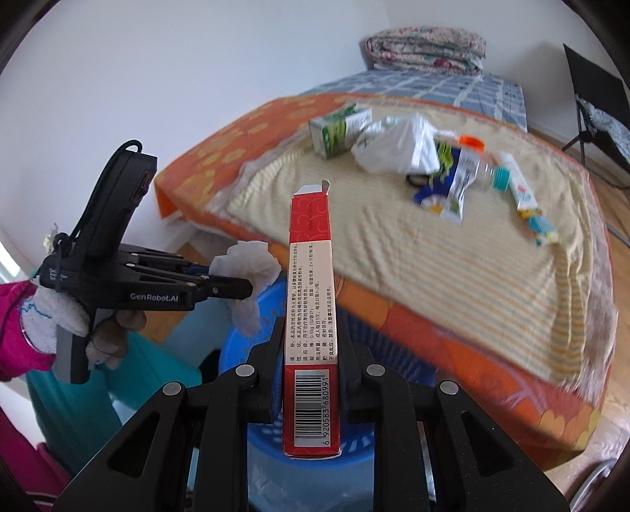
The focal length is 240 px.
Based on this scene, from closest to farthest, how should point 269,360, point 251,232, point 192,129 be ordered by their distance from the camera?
1. point 269,360
2. point 251,232
3. point 192,129

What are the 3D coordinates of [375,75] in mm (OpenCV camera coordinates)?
(354, -1012, 991)

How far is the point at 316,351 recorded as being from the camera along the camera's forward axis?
0.095 metres

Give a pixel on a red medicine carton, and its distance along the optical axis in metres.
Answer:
(311, 299), 0.110 metres

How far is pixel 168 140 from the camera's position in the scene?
0.693 meters

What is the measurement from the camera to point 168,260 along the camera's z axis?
0.654 ft

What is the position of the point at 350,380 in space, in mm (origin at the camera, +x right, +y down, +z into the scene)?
(14, 41, 75)

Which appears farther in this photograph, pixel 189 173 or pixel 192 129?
pixel 192 129

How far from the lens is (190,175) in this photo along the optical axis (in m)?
0.566

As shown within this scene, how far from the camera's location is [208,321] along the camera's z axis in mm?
622

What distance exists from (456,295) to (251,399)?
0.663ft

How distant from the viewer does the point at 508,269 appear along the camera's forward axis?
7.43 inches

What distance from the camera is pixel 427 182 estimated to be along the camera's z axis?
256 millimetres

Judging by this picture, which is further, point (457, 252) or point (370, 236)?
point (370, 236)

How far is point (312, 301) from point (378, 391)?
52 mm

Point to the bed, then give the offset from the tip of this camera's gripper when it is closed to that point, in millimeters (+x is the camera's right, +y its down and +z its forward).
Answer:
[445,252], offset (139, -46, 94)

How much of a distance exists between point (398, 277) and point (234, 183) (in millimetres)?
353

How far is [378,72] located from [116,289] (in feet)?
5.131

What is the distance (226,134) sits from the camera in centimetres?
71.4
